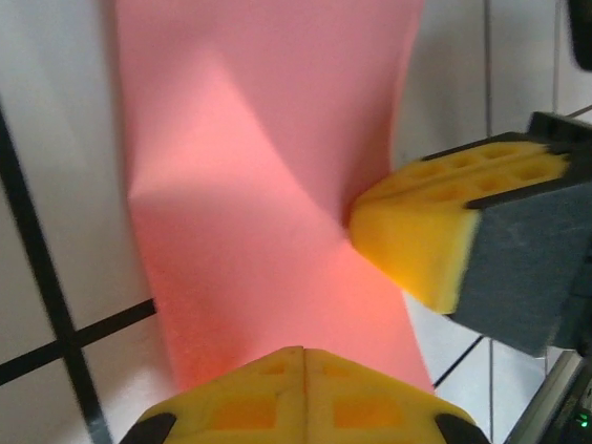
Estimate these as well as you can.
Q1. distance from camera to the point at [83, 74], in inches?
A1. Around 3.2 in.

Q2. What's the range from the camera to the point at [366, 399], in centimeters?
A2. 7.2 cm or so.

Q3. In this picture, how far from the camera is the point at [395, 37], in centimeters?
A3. Around 14.4 cm.

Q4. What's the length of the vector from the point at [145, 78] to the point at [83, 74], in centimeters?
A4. That's roughly 1.2 cm.

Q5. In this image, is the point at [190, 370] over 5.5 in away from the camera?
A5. No.

